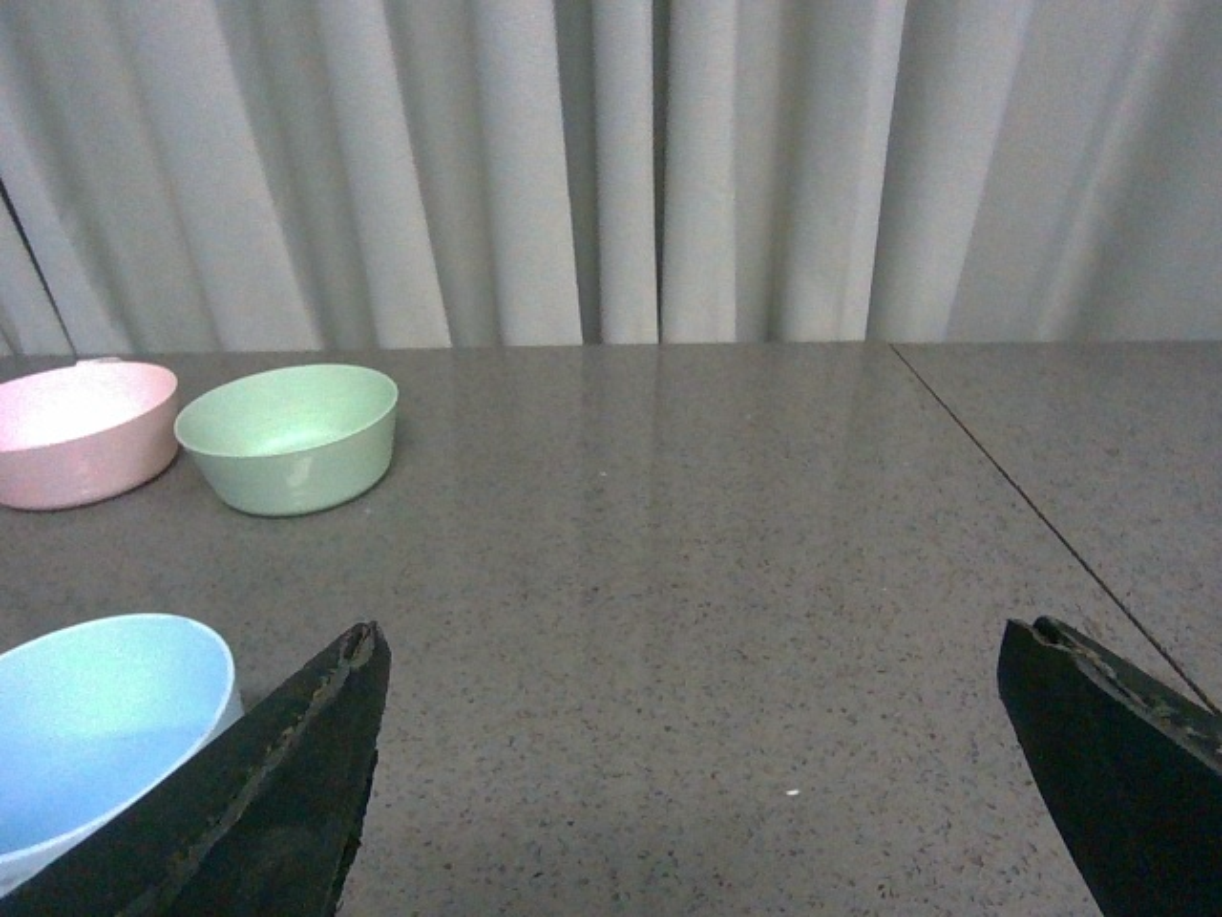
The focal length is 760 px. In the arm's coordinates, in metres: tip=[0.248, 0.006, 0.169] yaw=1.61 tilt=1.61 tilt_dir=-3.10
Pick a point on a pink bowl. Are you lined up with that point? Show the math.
Pink bowl: pixel (65, 444)
Going straight down, the gripper lands: below the picture
Gap right in the picture ≈ -0.296 m
Gap up in the picture ≈ 0.270 m
Picture right, in the arm's axes = (cos(yaw), sin(yaw)) = (cos(1.61), sin(1.61)) = (-0.039, 0.999)
Picture up, in the arm's axes = (-sin(yaw), cos(yaw)) = (-0.999, -0.039)
Move = gap right · picture right + gap up · picture up = -0.296 · (-0.039, 0.999) + 0.270 · (-0.999, -0.039) = (-0.258, -0.306) m
Goal = tip + move = (0.248, 0.006) + (-0.258, -0.306) = (-0.010, -0.300) m
Length of the move = √((-0.258)² + (-0.306)²) = 0.400 m
Lined up (within 0.02 m)? 0.400 ≥ 0.02, so no
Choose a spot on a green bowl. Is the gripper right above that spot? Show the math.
Green bowl: pixel (270, 467)
Going straight down, the gripper lands: below the picture
Gap right in the picture ≈ -0.184 m
Gap up in the picture ≈ 0.255 m
Picture right, in the arm's axes = (cos(yaw), sin(yaw)) = (cos(1.61), sin(1.61)) = (-0.039, 0.999)
Picture up, in the arm's axes = (-sin(yaw), cos(yaw)) = (-0.999, -0.039)
Move = gap right · picture right + gap up · picture up = -0.184 · (-0.039, 0.999) + 0.255 · (-0.999, -0.039) = (-0.248, -0.194) m
Goal = tip + move = (0.248, 0.006) + (-0.248, -0.194) = (0.000, -0.188) m
Length of the move = √((-0.248)² + (-0.194)²) = 0.315 m
Lined up (within 0.02 m)? 0.315 ≥ 0.02, so no
